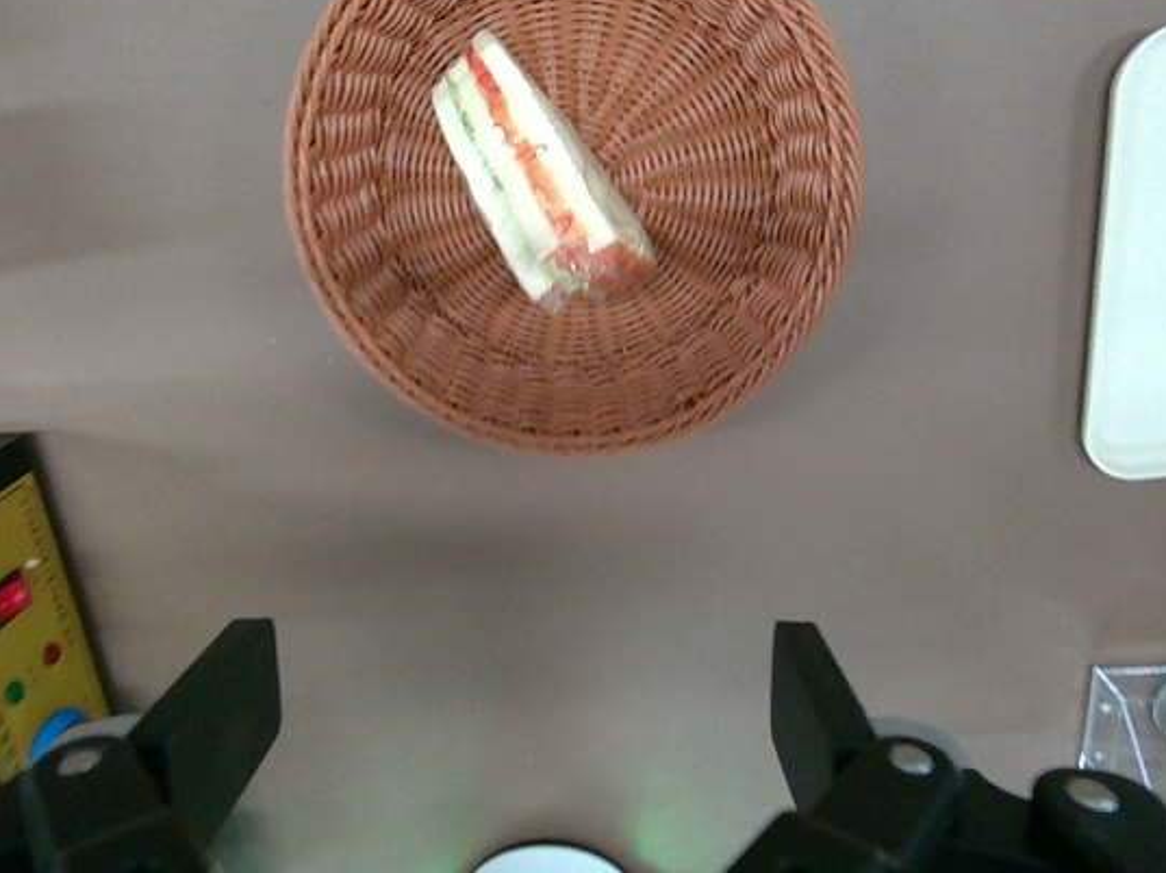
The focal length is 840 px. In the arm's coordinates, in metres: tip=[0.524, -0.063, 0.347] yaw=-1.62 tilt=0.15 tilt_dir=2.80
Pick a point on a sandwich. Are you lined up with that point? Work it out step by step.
Sandwich: pixel (539, 176)
Spot straight below the gripper: (594, 273)
Offset right in the picture ≈ -0.019 m
Offset up in the picture ≈ 0.065 m
Picture right, in the arm's axes = (cos(yaw), sin(yaw)) = (cos(-1.62), sin(-1.62)) = (-0.049, -0.999)
Picture up, in the arm's axes = (-sin(yaw), cos(yaw)) = (0.999, -0.049)
Move = offset right × picture right + offset up × picture up = -0.019 × (-0.049, -0.999) + 0.065 × (0.999, -0.049) = (0.066, 0.016) m
Goal = tip + move = (0.524, -0.063) + (0.066, 0.016) = (0.590, -0.047) m
Length of the move = √(0.066² + 0.016²) = 0.068 m
Lined up (within 0.02 m)? 0.068 ≥ 0.02, so no
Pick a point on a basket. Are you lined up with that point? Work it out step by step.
Basket: pixel (763, 311)
Spot straight below the gripper: (594, 273)
Offset right in the picture ≈ 0.094 m
Offset up in the picture ≈ -0.013 m
Picture right, in the arm's axes = (cos(yaw), sin(yaw)) = (cos(-1.62), sin(-1.62)) = (-0.049, -0.999)
Picture up, in the arm's axes = (-sin(yaw), cos(yaw)) = (0.999, -0.049)
Move = offset right × picture right + offset up × picture up = 0.094 × (-0.049, -0.999) + (-0.013) × (0.999, -0.049) = (-0.018, -0.093) m
Goal = tip + move = (0.524, -0.063) + (-0.018, -0.093) = (0.506, -0.156) m
Length of the move = √((-0.018)² + (-0.093)²) = 0.095 m
Lined up (within 0.02 m)? 0.095 ≥ 0.02, so no
